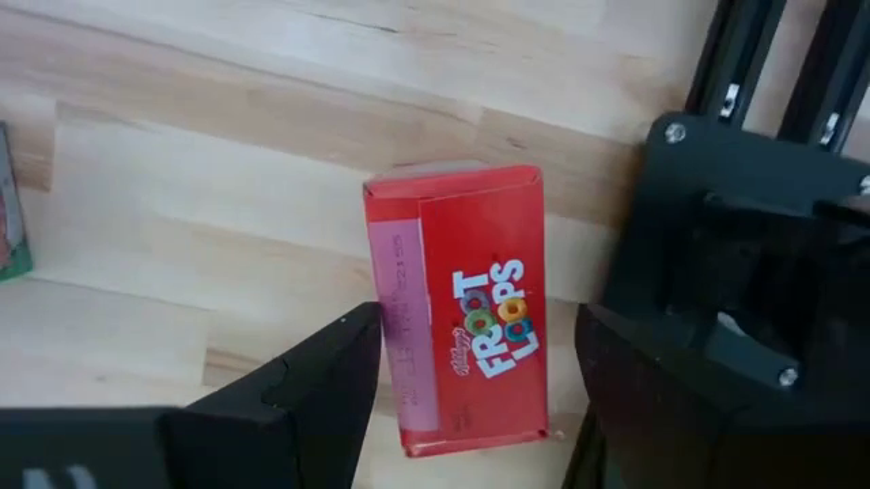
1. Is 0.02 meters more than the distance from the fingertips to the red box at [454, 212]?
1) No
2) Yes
1
